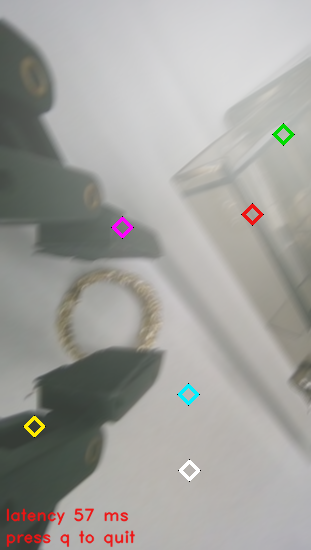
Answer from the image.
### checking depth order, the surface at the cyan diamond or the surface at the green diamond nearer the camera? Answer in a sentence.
The surface at the green diamond is in front.

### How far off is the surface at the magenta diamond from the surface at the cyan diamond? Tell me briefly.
Roughly 0.113 meters in a straight line.

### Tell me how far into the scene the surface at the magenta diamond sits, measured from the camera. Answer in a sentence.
It's about 0.076 meters away.

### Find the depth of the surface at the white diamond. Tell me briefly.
About 0.157 meters from the camera.

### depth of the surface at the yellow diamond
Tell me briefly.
Somewhere near 0.065 meters.

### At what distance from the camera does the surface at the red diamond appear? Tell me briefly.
Maybe 0.082 meters.

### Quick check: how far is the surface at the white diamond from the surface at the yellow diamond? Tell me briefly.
About 0.128 meters apart.

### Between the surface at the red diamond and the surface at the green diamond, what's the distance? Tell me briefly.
Estimated: 0.027 meters.

